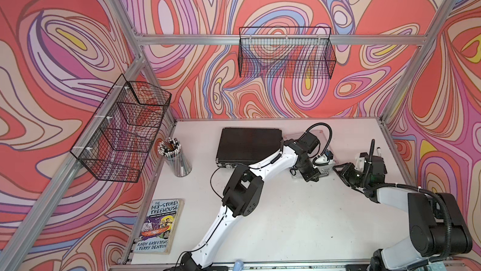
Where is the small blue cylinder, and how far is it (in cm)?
(238, 265), 74.1 cm
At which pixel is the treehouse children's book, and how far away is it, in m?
(162, 223), 0.839 m
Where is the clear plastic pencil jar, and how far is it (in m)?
(169, 147), 0.911 m
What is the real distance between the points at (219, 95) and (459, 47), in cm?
99.3
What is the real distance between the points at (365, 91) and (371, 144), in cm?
48.1
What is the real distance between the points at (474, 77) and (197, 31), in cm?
99.8
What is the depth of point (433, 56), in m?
0.90
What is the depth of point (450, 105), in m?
0.81
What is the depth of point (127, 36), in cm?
86.8
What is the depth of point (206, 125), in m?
1.25
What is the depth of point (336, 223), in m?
0.87
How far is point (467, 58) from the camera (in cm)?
74.3
